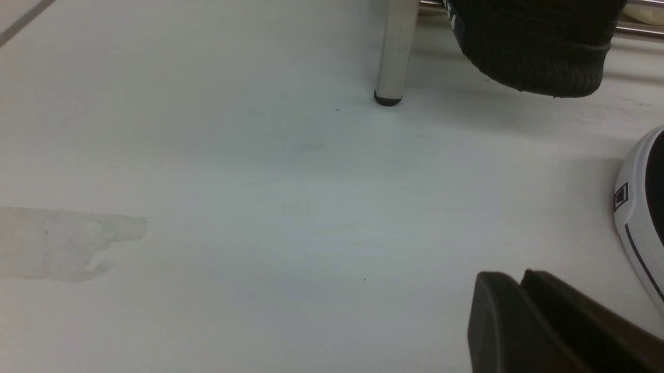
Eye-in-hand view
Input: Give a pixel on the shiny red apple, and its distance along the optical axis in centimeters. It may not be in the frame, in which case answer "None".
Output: None
Input: What distance separates the spot at column 193, row 334 from the camera (centimeters)?
Output: approx. 22.8 centimeters
Input: Please tell me the depth of the spot at column 570, row 31 as seen from the camera. In centimeters, please.
Output: approx. 27.6 centimeters
Input: distance from camera to the shelf leg (centimeters)? It may not be in the frame, in which case answer "None".
Output: approx. 35.3 centimeters
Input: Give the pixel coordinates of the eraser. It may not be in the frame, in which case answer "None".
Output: None
